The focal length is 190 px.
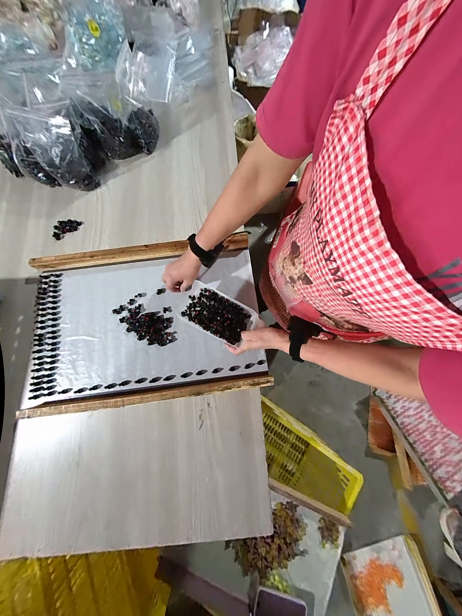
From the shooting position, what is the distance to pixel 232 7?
1.188 m

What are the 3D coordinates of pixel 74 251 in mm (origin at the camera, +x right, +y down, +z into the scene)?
(-451, -164, 560)

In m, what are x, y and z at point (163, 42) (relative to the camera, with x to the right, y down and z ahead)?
(-0.226, -0.894, 0.654)

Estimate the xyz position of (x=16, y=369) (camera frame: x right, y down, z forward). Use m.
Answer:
(-0.535, 0.154, 0.484)

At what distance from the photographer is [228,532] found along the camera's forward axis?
0.430m

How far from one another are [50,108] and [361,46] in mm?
706

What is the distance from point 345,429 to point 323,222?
126.9 centimetres

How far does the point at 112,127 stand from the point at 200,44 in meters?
0.510

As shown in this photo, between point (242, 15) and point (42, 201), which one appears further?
point (242, 15)

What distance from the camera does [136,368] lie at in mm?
499

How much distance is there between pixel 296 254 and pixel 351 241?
0.177m

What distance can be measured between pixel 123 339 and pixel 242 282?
353mm

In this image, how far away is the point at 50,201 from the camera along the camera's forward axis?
1.883ft

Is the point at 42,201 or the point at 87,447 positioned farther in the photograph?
the point at 42,201

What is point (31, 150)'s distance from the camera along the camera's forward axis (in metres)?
0.511

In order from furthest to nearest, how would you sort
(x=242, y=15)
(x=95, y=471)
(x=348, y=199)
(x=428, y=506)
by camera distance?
(x=242, y=15) → (x=428, y=506) → (x=95, y=471) → (x=348, y=199)

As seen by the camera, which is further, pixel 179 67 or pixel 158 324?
pixel 179 67

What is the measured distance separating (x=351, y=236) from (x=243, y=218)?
0.227m

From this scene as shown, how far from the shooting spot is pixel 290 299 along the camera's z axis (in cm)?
43.7

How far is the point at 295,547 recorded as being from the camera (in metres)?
0.665

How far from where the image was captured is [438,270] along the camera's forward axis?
14.7cm

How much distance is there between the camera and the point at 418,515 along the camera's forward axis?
0.978 meters

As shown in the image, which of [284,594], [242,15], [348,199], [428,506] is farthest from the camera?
[242,15]
